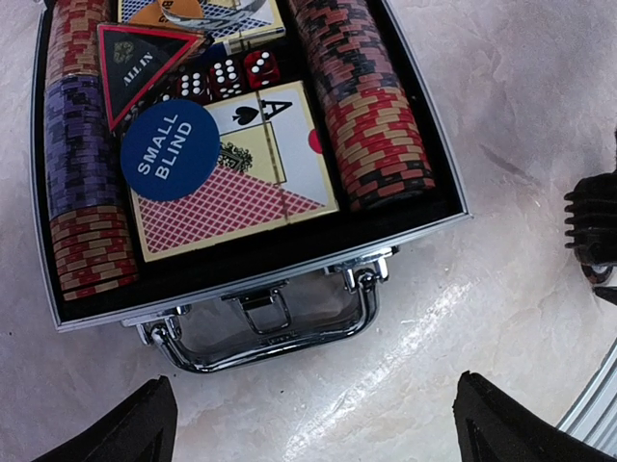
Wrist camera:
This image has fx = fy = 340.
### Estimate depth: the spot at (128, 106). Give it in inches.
5.4

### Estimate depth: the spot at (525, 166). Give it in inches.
7.0

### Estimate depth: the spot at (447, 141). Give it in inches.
5.6

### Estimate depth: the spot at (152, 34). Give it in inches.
5.2

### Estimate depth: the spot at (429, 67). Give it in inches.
7.1

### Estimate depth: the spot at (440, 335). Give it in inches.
6.7

